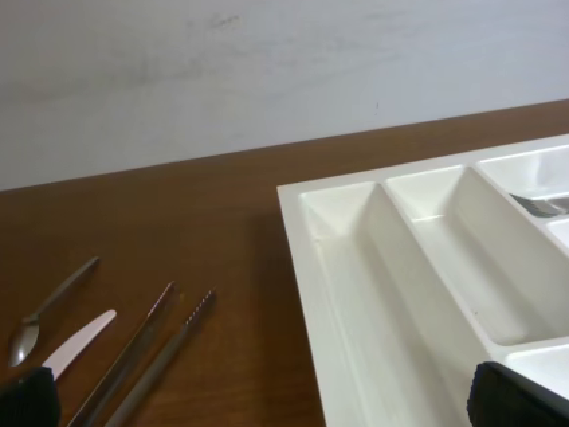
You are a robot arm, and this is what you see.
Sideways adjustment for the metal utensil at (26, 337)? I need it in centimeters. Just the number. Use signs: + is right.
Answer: -19.9
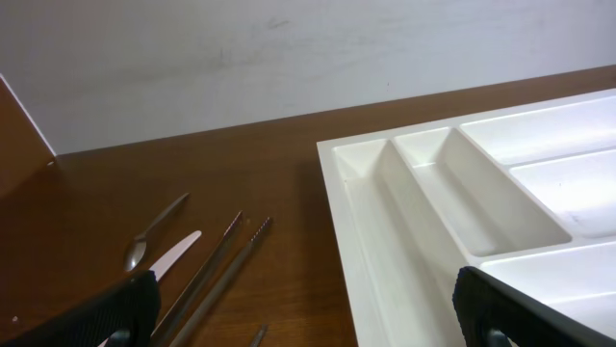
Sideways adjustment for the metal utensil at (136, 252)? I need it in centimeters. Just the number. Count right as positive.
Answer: -19.9
